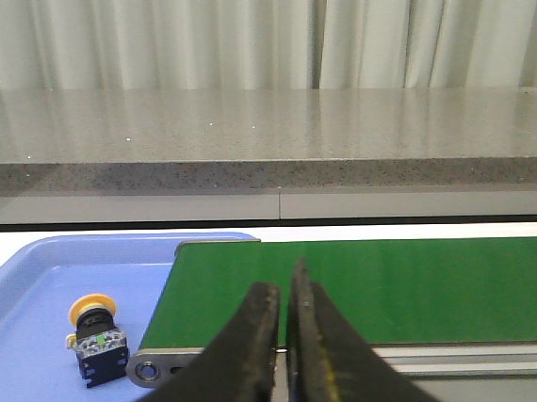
Operator: Grasp planning: width of the button seen at column 95, row 334? Answer in a sentence.
Robot: I'd estimate 1.7 inches.
Operator: The blue tray seen at column 27, row 311 or the button seen at column 95, row 334: which one is farther away from the camera? Answer in a sentence.
Robot: The blue tray is deeper.
